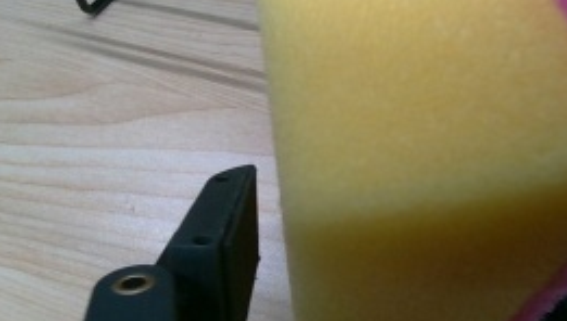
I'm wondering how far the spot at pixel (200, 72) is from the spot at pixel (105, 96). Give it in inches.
About 1.6 in.
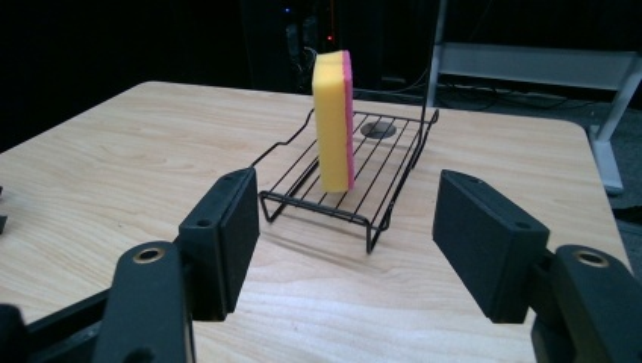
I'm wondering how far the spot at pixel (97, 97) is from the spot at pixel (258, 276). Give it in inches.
About 46.5 in.
